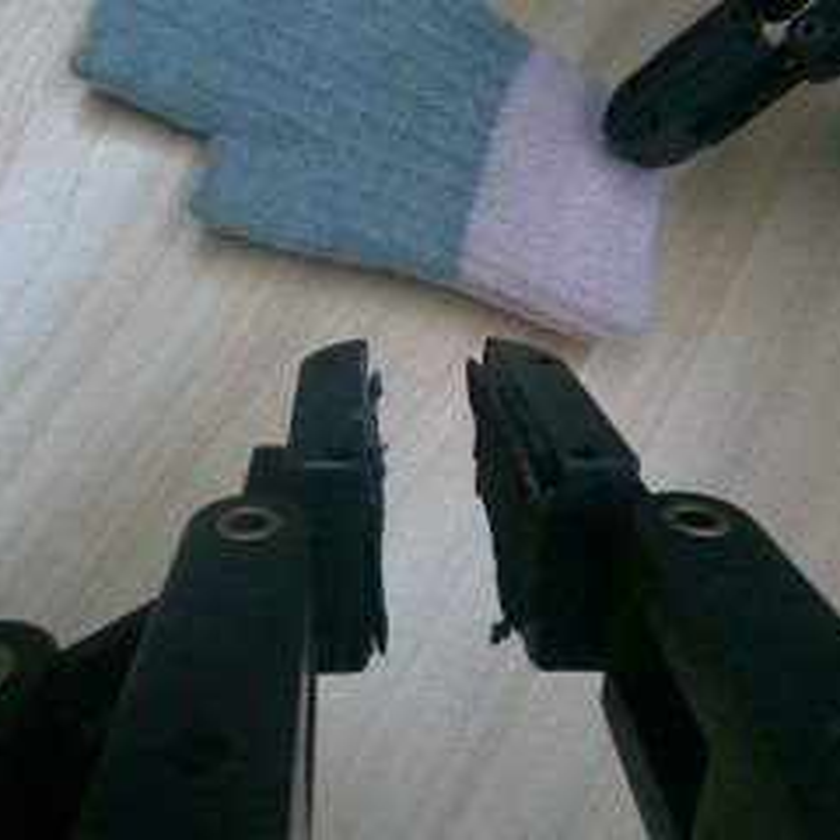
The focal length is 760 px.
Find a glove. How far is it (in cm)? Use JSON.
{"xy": [386, 131], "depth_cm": 19.8}
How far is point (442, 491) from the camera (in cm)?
18.7
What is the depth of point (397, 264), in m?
0.19
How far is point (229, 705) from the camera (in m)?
0.05
